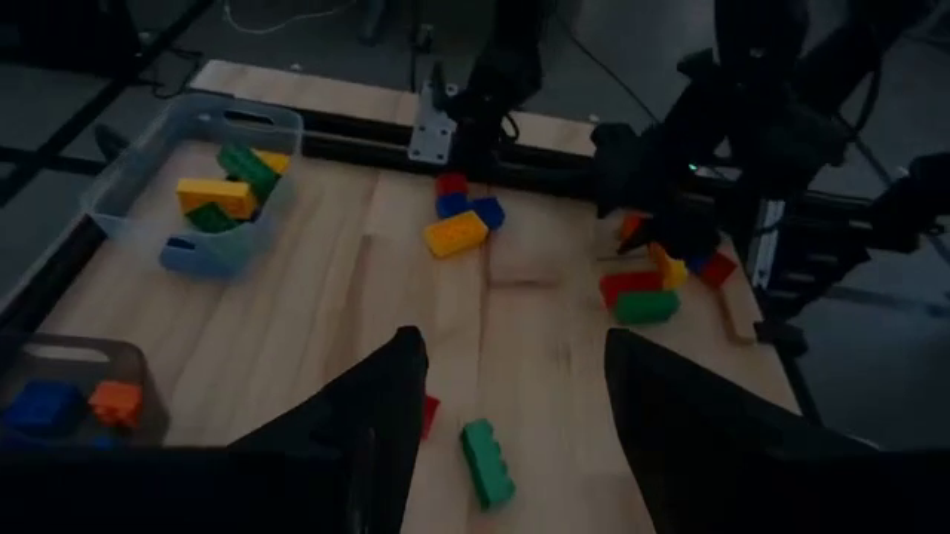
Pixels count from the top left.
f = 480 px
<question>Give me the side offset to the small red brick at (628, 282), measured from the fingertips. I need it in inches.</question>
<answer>Right by 6.1 in.</answer>
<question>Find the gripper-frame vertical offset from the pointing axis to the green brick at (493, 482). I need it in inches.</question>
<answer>Down by 8.6 in.</answer>
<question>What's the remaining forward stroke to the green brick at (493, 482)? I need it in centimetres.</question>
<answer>Around 18.8 cm.</answer>
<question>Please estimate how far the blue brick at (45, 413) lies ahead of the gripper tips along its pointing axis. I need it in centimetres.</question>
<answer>Around 19.3 cm.</answer>
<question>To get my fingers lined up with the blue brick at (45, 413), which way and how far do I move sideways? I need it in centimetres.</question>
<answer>Left by 32.6 cm.</answer>
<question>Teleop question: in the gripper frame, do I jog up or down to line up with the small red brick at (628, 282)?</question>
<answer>Down.</answer>
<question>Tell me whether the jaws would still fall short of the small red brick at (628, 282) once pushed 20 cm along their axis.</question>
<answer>Yes.</answer>
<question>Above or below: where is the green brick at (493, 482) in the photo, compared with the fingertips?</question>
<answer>Below.</answer>
